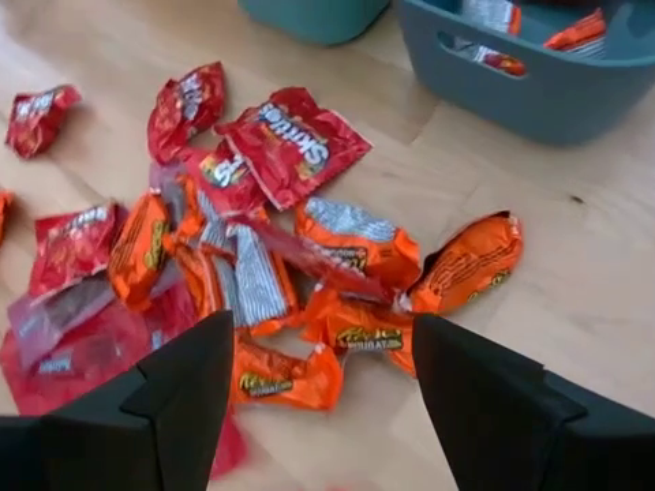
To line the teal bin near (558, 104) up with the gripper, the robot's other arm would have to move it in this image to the left.
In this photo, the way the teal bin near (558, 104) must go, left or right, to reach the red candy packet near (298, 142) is left.
